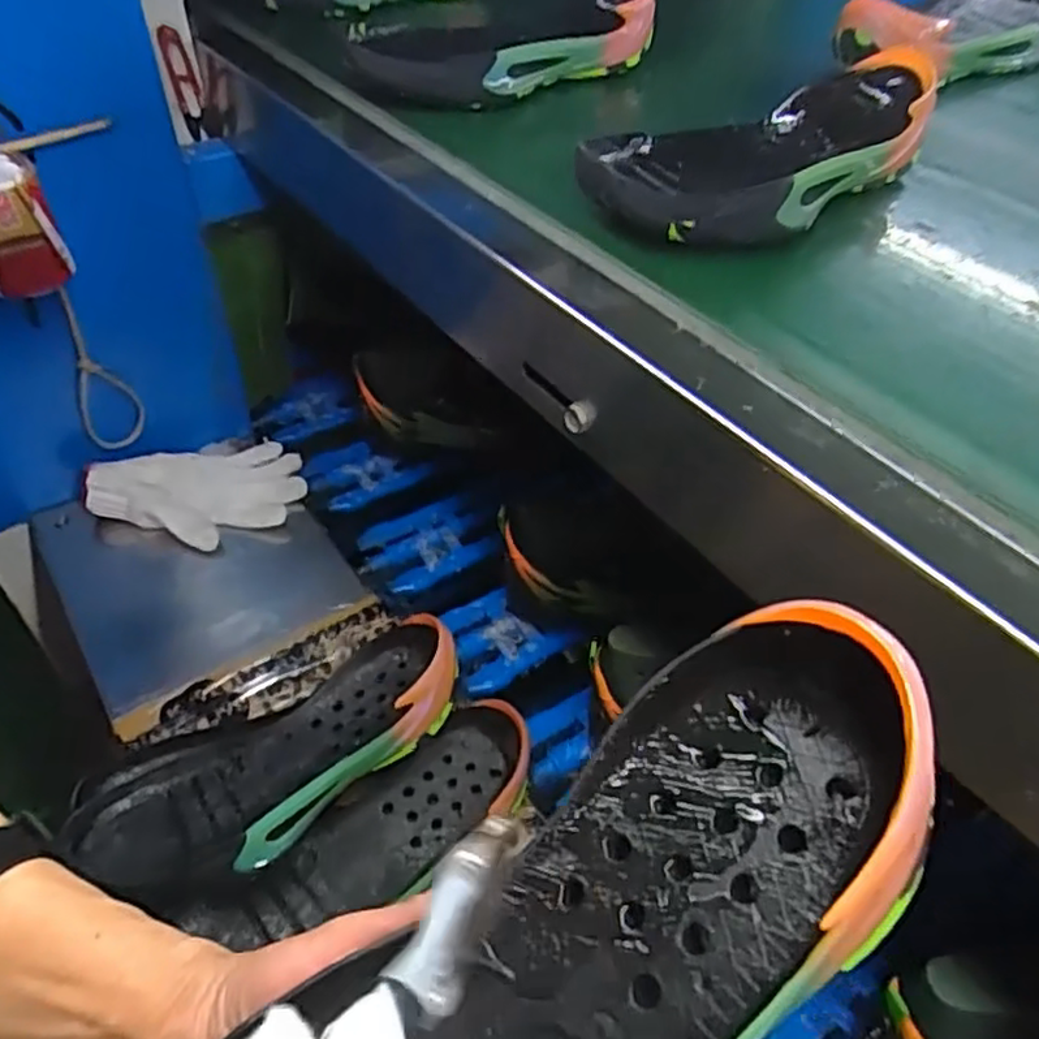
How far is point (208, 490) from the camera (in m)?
0.810
